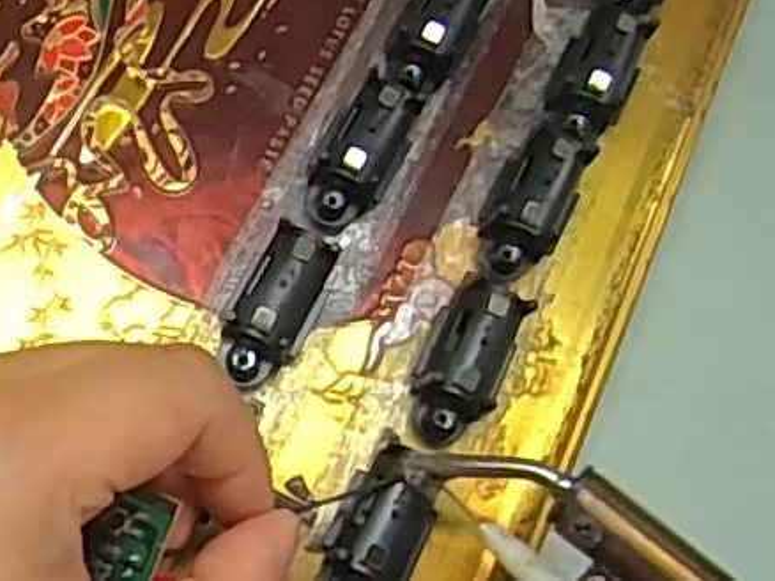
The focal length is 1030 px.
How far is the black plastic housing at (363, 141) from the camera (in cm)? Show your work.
Opposite edges: (398, 81), (319, 229)
Actual size: about 3.7 cm
Size in pixels = sqrt((398 - 319)^2 + (229 - 81)^2) = 168 px
Distance = focal length * actual size / size in pixels = 1030 * 3.7 / 168 = 22.7 cm
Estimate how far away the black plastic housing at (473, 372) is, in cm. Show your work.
Opposite edges: (501, 285), (428, 447)
Actual size: about 3.7 cm
Size in pixels = sqrt((501 - 428)^2 + (447 - 285)^2) = 178 px
Distance = focal length * actual size / size in pixels = 1030 * 3.7 / 178 = 21.4 cm
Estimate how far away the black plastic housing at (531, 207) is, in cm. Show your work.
Opposite edges: (573, 114), (499, 279)
Actual size: about 4.0 cm
Size in pixels = sqrt((573 - 499)^2 + (279 - 114)^2) = 181 px
Distance = focal length * actual size / size in pixels = 1030 * 4.0 / 181 = 22.8 cm
